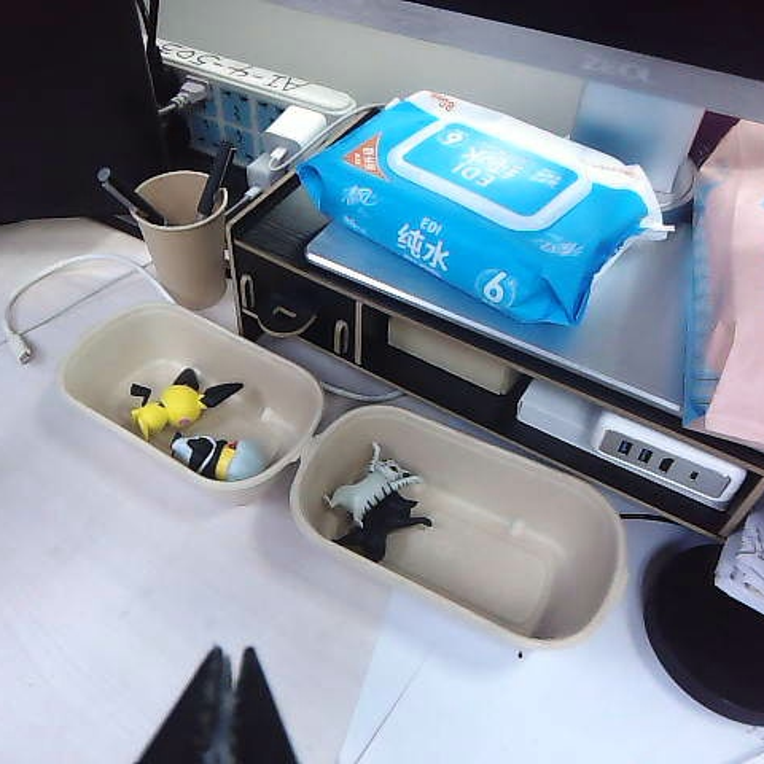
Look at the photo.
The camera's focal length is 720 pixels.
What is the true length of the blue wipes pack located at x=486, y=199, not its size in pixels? Measured along its longest side, the blue wipes pack located at x=486, y=199 is about 0.191 m.
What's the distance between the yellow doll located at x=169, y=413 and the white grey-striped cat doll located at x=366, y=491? The segment joining the yellow doll located at x=169, y=413 and the white grey-striped cat doll located at x=366, y=491 has a length of 0.150 m.
